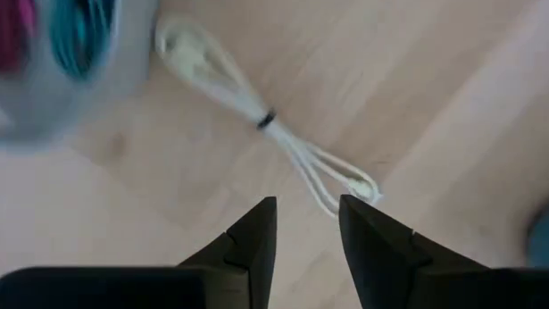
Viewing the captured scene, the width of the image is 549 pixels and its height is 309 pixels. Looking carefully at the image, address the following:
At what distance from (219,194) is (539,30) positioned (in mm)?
238

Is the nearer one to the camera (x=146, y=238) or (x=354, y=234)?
(x=354, y=234)

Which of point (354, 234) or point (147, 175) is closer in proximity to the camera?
point (354, 234)

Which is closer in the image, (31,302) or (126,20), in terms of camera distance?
(31,302)

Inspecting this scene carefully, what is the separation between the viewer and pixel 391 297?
0.213 feet

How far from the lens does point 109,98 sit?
0.176m

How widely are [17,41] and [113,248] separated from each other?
5.46 inches

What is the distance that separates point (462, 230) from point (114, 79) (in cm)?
27.2

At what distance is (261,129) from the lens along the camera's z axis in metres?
0.188

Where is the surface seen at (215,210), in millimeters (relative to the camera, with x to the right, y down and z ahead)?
(-41, 39, 203)

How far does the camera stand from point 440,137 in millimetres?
201

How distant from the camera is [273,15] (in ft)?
0.559

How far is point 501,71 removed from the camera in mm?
191

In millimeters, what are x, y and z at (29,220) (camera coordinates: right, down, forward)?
(-164, 44, 194)

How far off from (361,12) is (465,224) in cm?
17.9

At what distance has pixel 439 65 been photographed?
18.7 centimetres

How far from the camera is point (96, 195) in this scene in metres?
0.193

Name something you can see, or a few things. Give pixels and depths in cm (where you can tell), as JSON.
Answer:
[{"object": "small white cable", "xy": [259, 120]}, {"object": "grey bin", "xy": [45, 67], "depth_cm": 16.7}]
